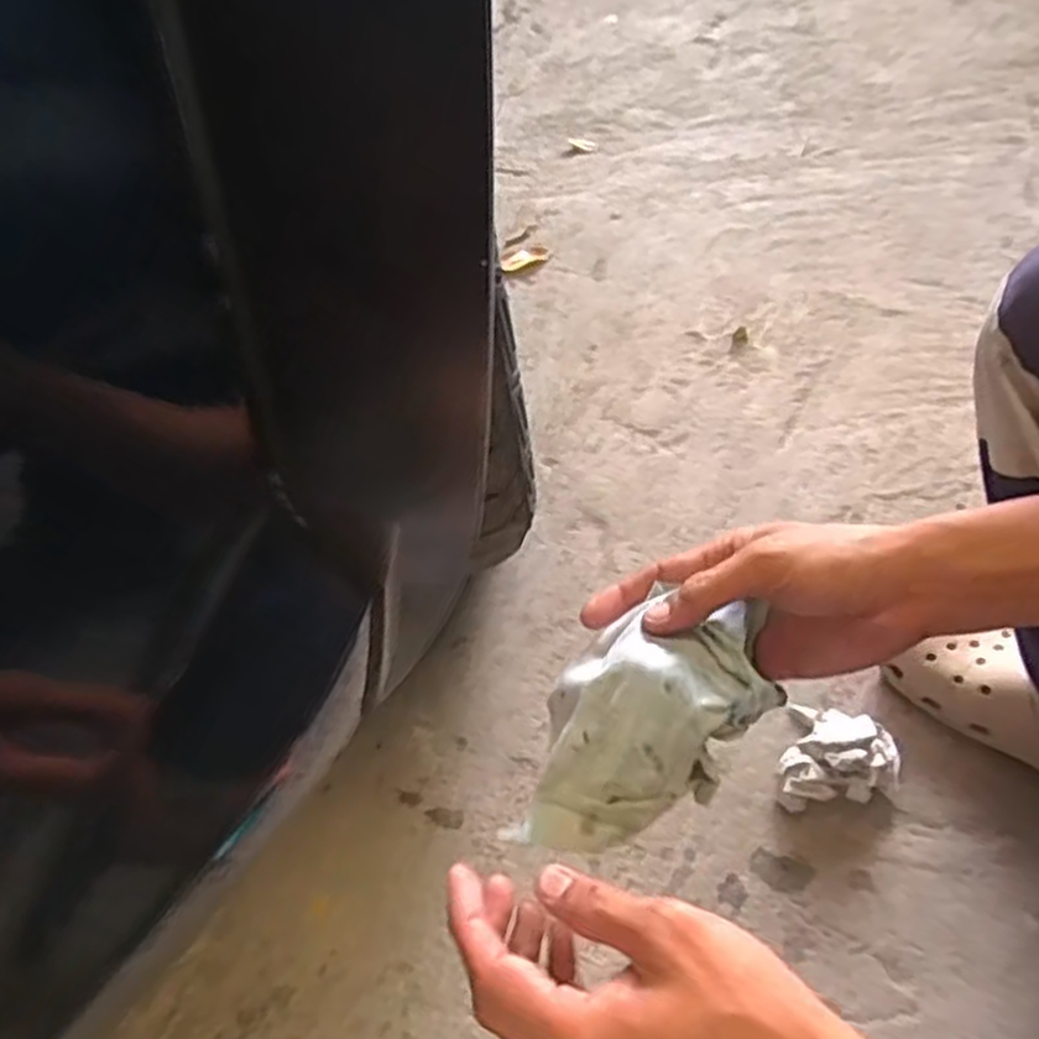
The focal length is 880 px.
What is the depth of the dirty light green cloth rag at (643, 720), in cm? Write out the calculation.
Edges: (746, 602), (552, 850)
True size ~ 15.7 cm
Apparent size = sqrt((746 - 552)**2 + (850 - 602)**2) = 315 px
Distance = focal length * true size / apparent size = 880 * 15.7 / 315 = 43.9 cm
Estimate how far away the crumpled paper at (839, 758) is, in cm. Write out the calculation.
Edges: (778, 760), (900, 760)
True size ~ 10.2 cm
Apparent size = 900 - 778 = 122 px
Distance = focal length * true size / apparent size = 880 * 10.2 / 122 = 73.6 cm
